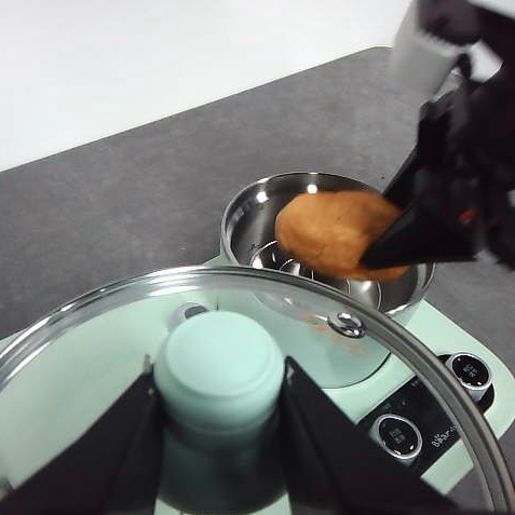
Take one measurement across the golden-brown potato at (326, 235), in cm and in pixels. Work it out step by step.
Physical size ≈ 7.4 cm
Edge pixels: (275, 235), (379, 235)
Apparent size = 379 − 275 = 104 px
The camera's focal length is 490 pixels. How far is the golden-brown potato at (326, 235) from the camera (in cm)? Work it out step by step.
Depth = focal length × physical size ÷ apparent size = 490 × 7.4 ÷ 104 = 34.9 cm
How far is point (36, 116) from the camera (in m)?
0.61
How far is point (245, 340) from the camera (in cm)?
11.3
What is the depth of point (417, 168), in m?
0.34
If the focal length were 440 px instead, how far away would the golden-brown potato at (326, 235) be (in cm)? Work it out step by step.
Depth = focal length × physical size ÷ apparent size = 440 × 7.4 ÷ 104 = 31.3 cm
